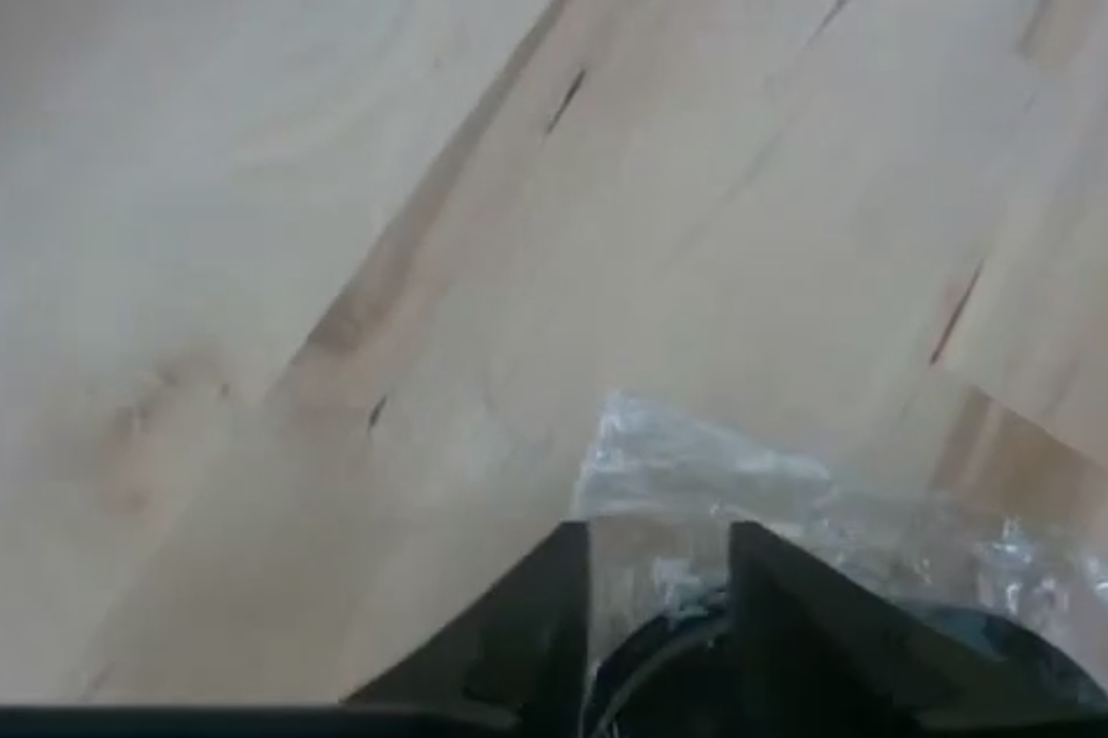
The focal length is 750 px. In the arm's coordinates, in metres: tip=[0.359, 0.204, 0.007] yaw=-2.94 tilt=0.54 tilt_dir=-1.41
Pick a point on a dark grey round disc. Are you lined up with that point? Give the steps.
Dark grey round disc: pixel (671, 732)
Going straight down, the gripper lands at: (662, 555)
Error right in the image ≈ 0.002 m
Error up in the image ≈ -0.027 m
Image right, in the arm's axes = (cos(yaw), sin(yaw)) = (cos(-2.94), sin(-2.94)) = (-0.980, -0.200)
Image up, in the arm's axes = (-sin(yaw), cos(yaw)) = (0.200, -0.980)
Move = error right × image right + error up × image up = 0.002 × (-0.980, -0.200) + (-0.027) × (0.200, -0.980) = (-0.007, 0.026) m
Goal = tip + move = (0.359, 0.204) + (-0.007, 0.026) = (0.352, 0.230) m
Length of the move = √((-0.007)² + 0.026²) = 0.027 m
Lined up (within 0.02 m)? 0.027 ≥ 0.02, so no
